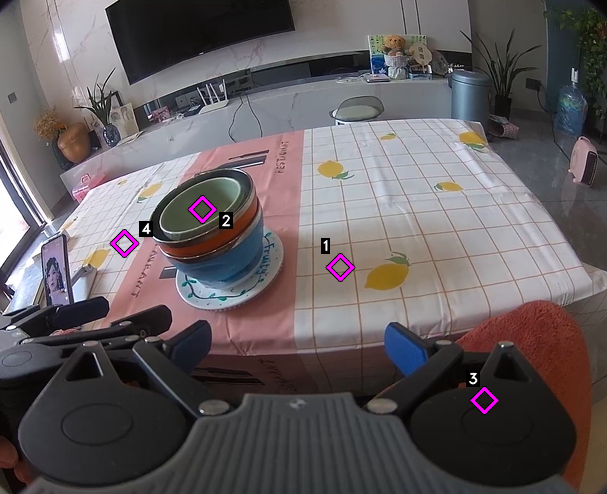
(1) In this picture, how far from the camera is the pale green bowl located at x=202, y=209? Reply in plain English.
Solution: Somewhere near 31.6cm.
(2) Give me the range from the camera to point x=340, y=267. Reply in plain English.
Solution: 34.2cm from the camera.
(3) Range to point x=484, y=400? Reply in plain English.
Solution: The camera is 4.9cm from point x=484, y=400.
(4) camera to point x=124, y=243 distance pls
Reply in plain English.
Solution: About 48.1cm.
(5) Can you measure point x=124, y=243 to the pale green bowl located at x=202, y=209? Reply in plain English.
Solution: About 28.6cm, straight-line.
